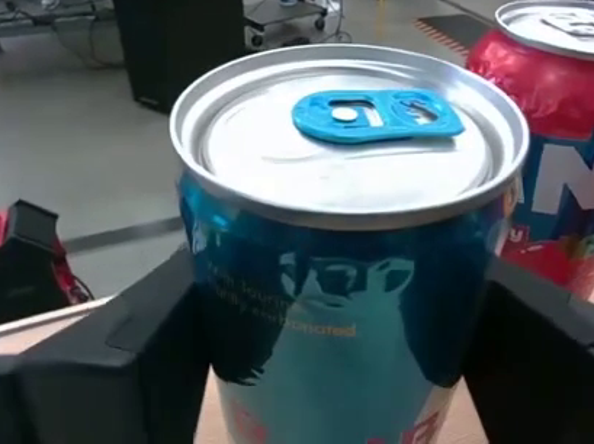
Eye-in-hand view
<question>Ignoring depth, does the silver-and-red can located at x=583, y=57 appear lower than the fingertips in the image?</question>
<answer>No.</answer>
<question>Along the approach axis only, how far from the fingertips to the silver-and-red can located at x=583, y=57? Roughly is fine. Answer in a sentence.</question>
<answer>Depth-wise, along the approach, the silver-and-red can located at x=583, y=57 lies in front of the fingers by 3 cm.</answer>
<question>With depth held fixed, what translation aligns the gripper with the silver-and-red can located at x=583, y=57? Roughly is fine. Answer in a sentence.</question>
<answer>Getting the TCP in line with the silver-and-red can located at x=583, y=57 takes 7 cm to the right and 4 cm up.</answer>
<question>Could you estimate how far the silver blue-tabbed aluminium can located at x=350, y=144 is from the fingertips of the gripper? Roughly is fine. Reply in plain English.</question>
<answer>Straight-line range from the fingertips to the silver blue-tabbed aluminium can located at x=350, y=144: 5 cm.</answer>
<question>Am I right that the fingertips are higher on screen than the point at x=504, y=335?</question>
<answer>Yes.</answer>
